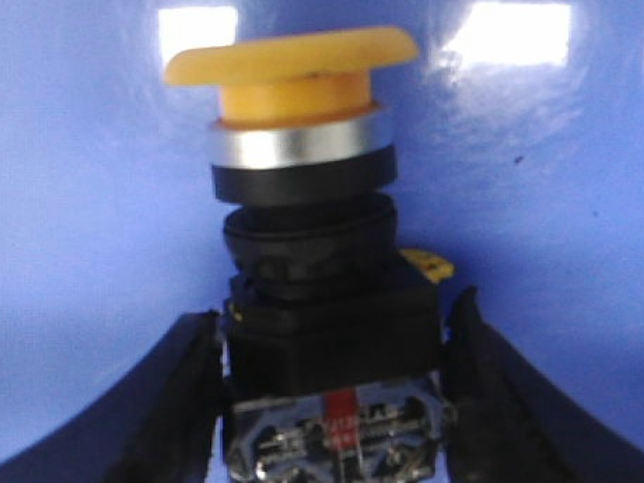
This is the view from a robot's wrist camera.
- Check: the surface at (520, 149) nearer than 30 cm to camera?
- Yes
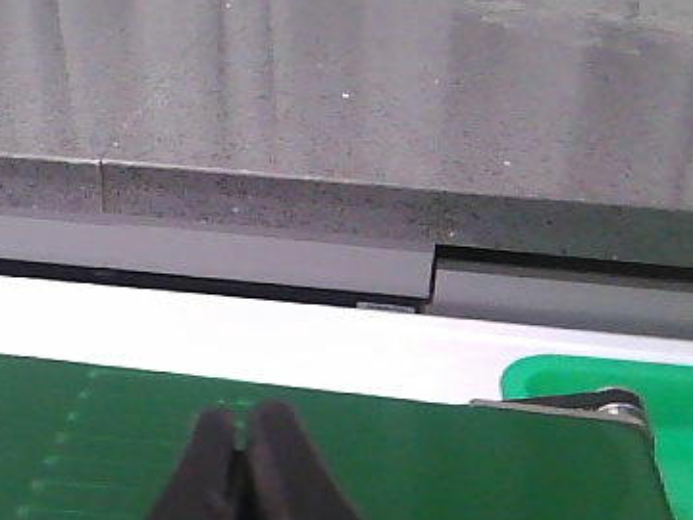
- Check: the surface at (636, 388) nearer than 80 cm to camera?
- Yes
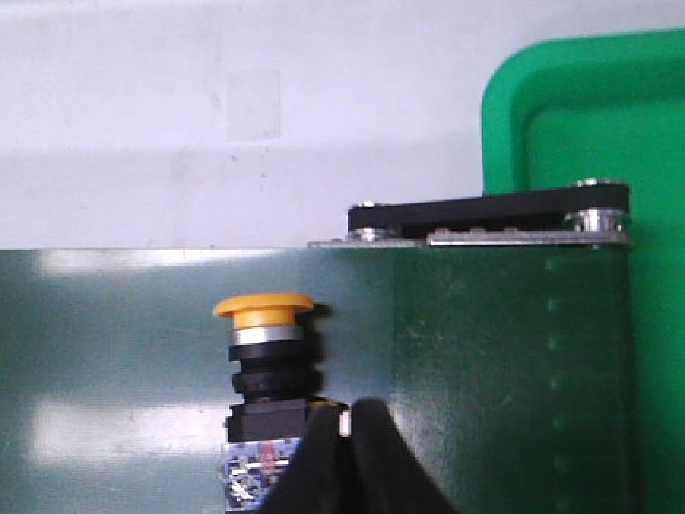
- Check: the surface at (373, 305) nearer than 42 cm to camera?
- Yes
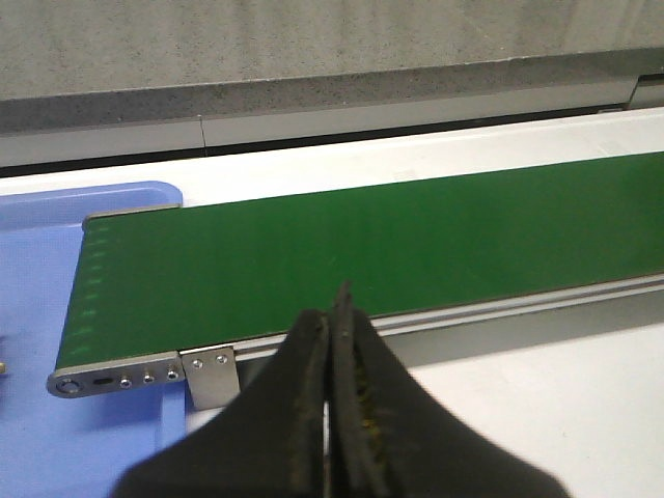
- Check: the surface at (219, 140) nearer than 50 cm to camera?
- No
